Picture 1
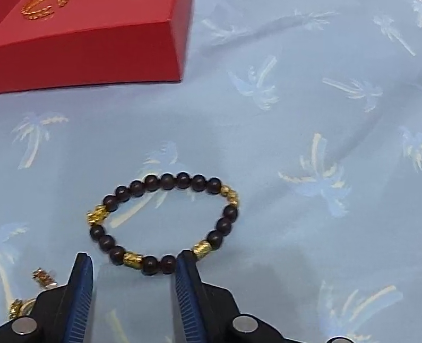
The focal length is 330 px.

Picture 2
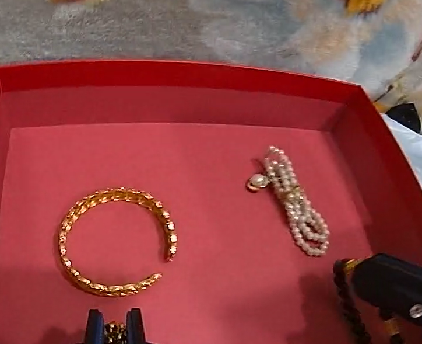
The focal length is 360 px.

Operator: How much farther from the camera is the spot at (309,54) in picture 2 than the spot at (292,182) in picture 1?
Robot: 11.6 centimetres
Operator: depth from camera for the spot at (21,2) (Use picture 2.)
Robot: 19.3 centimetres
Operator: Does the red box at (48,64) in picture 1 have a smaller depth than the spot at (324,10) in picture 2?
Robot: Yes
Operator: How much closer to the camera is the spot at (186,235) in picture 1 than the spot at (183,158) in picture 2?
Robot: 6.4 centimetres
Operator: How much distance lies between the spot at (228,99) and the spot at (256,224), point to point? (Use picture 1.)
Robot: 9.4 centimetres
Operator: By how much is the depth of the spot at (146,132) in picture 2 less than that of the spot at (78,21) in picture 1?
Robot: 6.2 centimetres
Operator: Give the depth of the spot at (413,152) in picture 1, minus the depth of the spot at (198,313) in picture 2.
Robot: 2.8 centimetres
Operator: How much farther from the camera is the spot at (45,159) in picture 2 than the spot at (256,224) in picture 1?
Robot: 3.3 centimetres
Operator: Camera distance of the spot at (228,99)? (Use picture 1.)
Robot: 21.4 centimetres
